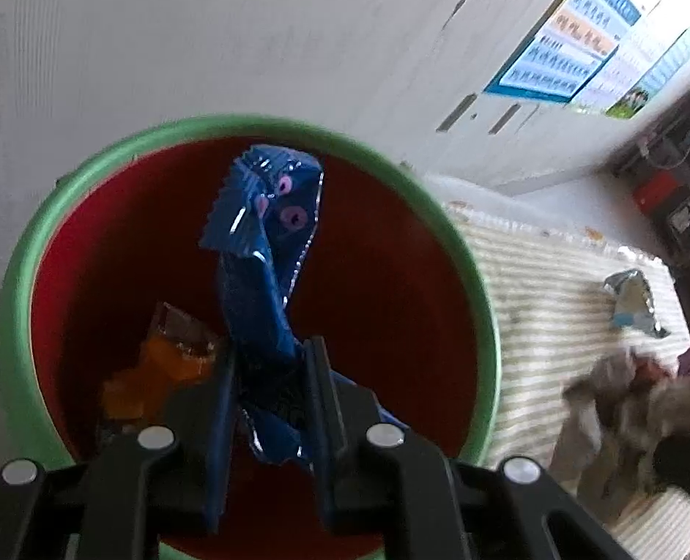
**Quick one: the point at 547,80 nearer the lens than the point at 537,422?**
No

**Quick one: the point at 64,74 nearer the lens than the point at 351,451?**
No

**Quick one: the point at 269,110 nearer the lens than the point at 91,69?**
No

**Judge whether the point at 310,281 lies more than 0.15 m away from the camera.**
Yes

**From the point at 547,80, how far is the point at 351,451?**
roughly 0.840 m

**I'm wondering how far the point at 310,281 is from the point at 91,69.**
My estimate is 0.239 m.

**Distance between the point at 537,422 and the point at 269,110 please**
About 0.385 m apart.

